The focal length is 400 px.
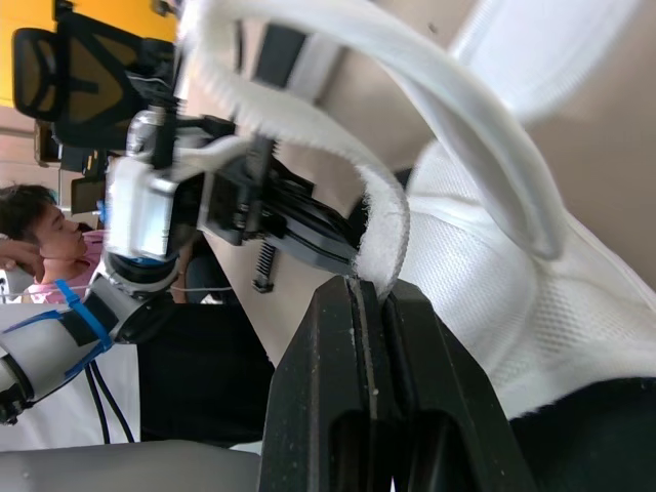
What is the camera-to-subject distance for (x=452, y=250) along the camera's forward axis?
130mm

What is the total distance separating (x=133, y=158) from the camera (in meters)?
0.185

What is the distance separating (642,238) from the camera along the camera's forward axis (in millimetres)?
116

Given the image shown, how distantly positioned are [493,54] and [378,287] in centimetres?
14.6

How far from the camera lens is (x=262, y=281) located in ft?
0.853

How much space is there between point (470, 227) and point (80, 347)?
1.130 feet

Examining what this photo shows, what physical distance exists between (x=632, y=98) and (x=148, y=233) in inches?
7.74

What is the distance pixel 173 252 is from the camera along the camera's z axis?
20.0 centimetres

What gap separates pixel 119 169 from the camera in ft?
0.591

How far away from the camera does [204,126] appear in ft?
0.845

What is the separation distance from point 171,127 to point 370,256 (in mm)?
147

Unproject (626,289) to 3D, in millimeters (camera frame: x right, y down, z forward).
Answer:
(84, 11, 111)

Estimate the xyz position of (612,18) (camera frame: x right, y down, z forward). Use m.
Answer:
(0.099, -0.080, 0.136)

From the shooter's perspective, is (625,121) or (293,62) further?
(293,62)

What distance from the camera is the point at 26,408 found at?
1.004ft

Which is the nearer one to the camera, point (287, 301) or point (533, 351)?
point (533, 351)

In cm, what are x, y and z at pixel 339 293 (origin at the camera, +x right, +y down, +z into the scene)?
(0.2, 0.8, 7.5)

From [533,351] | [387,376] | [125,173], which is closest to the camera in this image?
[387,376]

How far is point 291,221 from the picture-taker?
0.693ft

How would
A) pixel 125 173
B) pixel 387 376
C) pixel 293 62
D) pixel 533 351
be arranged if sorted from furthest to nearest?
pixel 293 62
pixel 125 173
pixel 533 351
pixel 387 376

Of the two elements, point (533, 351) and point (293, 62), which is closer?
point (533, 351)

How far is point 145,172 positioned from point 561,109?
0.568 ft

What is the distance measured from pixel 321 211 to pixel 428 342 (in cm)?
14.6
